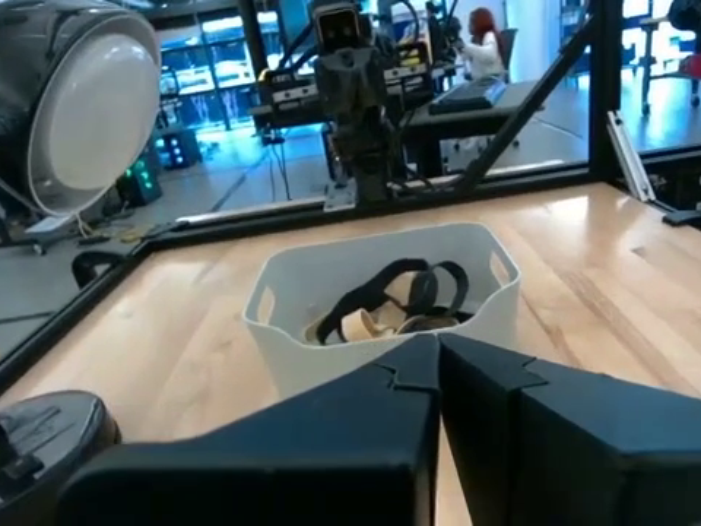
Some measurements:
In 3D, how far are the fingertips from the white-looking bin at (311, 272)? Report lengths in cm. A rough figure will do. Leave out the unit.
34

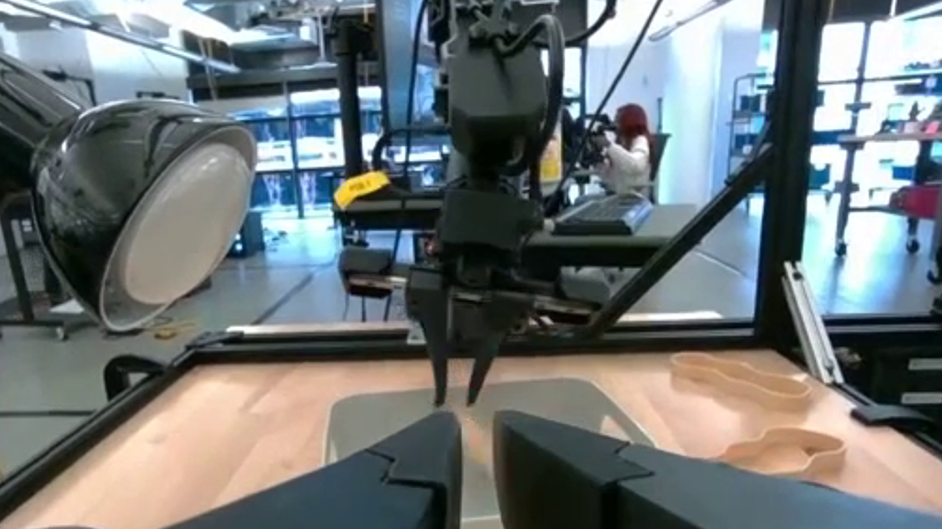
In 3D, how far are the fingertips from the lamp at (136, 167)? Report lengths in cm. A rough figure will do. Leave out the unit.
24

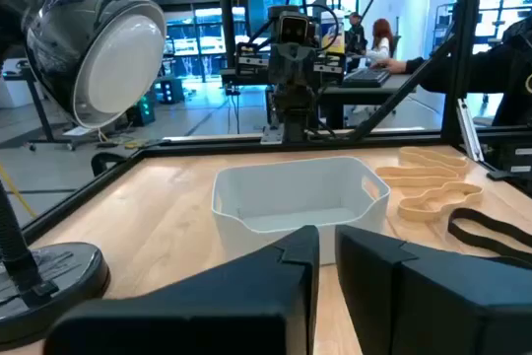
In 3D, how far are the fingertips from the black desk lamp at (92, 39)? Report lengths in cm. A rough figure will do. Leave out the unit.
25

